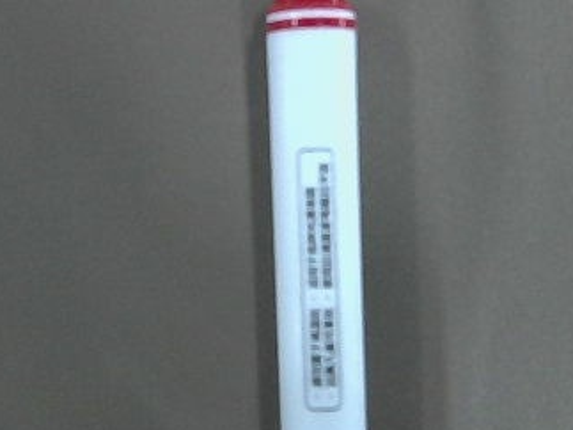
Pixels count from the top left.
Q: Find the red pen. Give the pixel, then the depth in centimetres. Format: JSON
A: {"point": [318, 302], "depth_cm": 14.5}
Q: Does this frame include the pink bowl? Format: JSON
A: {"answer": false}
